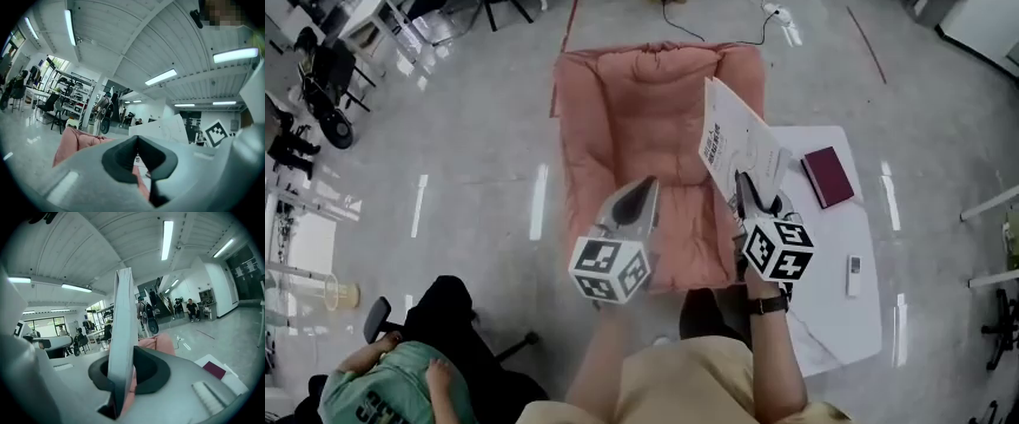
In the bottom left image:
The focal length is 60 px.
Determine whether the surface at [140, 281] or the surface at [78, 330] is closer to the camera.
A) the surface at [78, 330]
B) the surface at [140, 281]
A) the surface at [78, 330]
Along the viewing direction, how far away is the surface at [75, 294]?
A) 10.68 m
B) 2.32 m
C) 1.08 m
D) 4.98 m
B) 2.32 m
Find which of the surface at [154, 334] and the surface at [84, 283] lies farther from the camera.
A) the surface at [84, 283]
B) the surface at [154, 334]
A) the surface at [84, 283]
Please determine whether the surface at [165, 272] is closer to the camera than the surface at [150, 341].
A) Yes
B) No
B) No
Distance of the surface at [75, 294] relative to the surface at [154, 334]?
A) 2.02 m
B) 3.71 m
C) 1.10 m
B) 3.71 m
